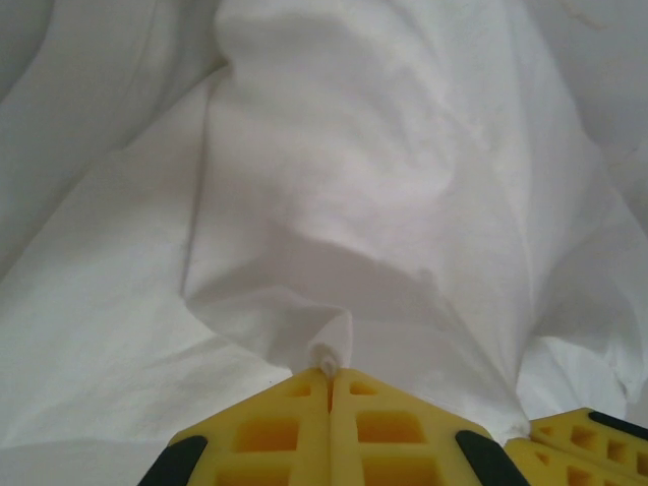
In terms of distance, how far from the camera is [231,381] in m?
0.15

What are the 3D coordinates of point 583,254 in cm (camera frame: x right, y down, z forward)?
(20.6, 0.9, 31.4)

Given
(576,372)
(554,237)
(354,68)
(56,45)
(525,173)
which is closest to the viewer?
(56,45)

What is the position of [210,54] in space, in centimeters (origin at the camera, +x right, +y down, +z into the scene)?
(-3.5, -5.8, 12.1)

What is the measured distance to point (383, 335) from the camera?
19.1cm

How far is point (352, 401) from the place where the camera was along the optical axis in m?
0.07

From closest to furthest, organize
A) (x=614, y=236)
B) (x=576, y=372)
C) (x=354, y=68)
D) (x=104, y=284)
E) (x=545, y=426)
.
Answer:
1. (x=104, y=284)
2. (x=354, y=68)
3. (x=545, y=426)
4. (x=614, y=236)
5. (x=576, y=372)

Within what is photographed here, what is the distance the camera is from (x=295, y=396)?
0.08 meters

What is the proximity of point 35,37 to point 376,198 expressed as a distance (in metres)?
0.12

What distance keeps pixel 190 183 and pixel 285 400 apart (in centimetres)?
8.1

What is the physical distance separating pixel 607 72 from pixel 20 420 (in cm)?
34.3

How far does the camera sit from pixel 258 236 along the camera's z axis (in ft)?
0.48

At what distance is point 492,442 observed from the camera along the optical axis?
61mm

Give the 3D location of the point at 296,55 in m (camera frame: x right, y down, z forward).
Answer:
(-0.009, -0.064, 0.135)

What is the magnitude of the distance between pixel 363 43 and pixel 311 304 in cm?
10.2

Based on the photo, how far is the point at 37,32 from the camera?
0.10m

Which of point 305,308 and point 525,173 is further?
point 525,173

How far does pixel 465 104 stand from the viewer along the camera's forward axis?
0.614ft

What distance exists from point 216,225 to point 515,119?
17.0 centimetres

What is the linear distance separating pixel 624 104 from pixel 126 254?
0.33 metres

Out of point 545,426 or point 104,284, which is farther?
point 545,426

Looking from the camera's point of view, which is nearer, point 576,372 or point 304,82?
point 304,82

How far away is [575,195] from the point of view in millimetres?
277
